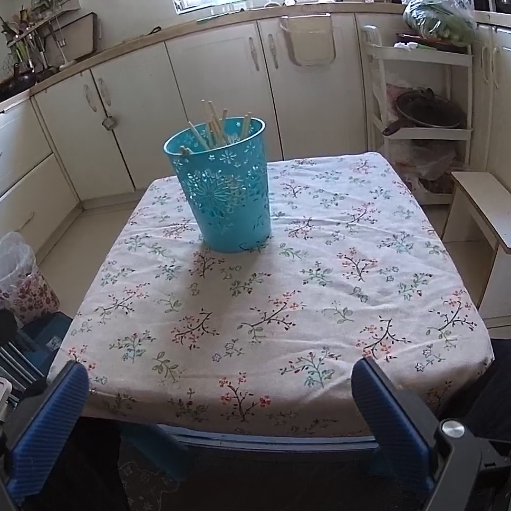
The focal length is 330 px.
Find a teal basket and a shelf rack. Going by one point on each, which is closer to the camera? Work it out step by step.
Teal basket: pixel (225, 182), depth: about 37.1 cm
Shelf rack: pixel (380, 54), depth: about 72.6 cm
Compare the depths: 37.1 < 72.6
Closer to the camera: teal basket
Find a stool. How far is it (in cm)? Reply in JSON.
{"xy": [483, 204], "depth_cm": 64.1}
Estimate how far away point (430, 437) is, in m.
0.065
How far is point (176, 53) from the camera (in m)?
1.058
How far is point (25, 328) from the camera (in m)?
1.001
